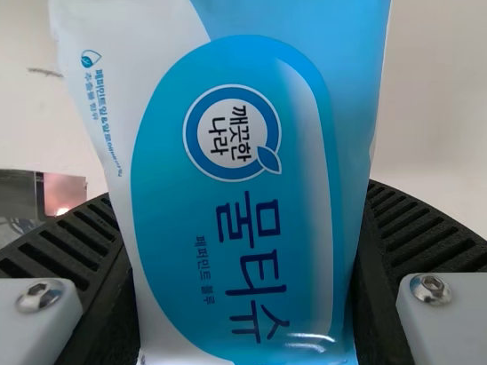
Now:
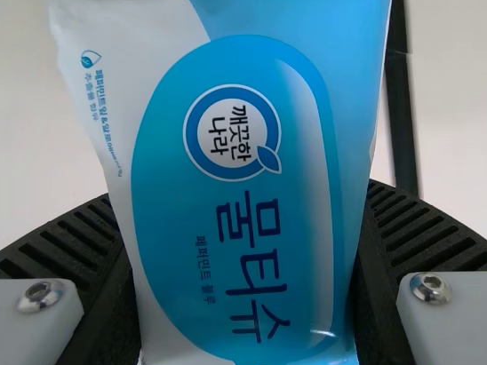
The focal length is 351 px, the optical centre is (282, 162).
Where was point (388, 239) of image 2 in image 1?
on the gripper
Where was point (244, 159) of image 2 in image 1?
moved
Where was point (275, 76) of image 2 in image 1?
moved
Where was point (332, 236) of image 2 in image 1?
moved
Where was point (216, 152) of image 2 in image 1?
moved
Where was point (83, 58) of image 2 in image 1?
moved
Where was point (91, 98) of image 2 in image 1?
moved
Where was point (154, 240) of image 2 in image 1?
moved
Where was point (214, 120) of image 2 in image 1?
moved
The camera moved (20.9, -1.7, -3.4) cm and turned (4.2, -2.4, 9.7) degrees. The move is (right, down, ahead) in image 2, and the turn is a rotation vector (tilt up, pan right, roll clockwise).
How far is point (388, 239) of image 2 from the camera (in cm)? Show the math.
Same point in image 1: it moves with the camera, so can't triangulate
Depth ≈ 8.1 cm
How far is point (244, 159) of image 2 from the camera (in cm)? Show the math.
Same point in image 1: it moved, so can't triangulate
Depth ≈ 7.1 cm
